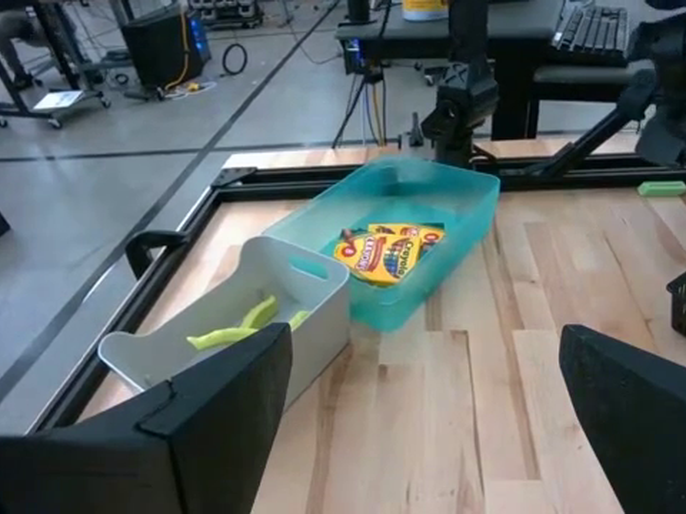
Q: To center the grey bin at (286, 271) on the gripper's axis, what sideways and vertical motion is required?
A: 117 millimetres to the left / 126 millimetres down
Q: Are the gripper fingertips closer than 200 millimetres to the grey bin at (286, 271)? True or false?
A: false
